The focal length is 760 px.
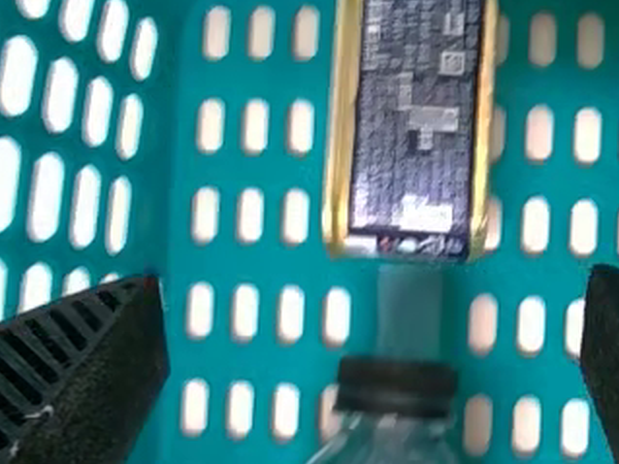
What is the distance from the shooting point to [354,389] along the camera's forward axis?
23.3 centimetres

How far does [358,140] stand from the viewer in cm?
23.6

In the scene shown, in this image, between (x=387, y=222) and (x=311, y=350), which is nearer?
(x=387, y=222)

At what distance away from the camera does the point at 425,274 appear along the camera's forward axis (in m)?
0.277

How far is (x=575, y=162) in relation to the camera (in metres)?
0.274

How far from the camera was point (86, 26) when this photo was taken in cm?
26.0

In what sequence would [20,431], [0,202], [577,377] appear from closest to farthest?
[20,431], [0,202], [577,377]

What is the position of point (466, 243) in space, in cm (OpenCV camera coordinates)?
(4.8, 0.4, 23.0)

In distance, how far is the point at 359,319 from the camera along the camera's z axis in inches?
11.24

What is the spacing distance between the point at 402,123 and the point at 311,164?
6.9 cm

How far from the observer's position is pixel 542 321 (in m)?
0.270

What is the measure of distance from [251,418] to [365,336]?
0.177ft

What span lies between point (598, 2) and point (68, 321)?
0.780 ft

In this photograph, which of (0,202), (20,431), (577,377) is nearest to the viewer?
(20,431)

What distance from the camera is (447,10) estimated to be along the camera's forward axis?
0.237 metres

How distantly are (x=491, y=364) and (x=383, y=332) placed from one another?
0.138ft

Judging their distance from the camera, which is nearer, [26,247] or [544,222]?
[26,247]

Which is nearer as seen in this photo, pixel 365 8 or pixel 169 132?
pixel 365 8

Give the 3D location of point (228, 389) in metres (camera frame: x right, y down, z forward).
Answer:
(-0.030, 0.060, 0.293)

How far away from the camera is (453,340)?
276 mm

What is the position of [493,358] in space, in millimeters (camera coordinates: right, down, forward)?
(68, 47, 273)

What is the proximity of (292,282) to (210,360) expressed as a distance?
43 millimetres

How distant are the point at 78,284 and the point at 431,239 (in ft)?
0.372
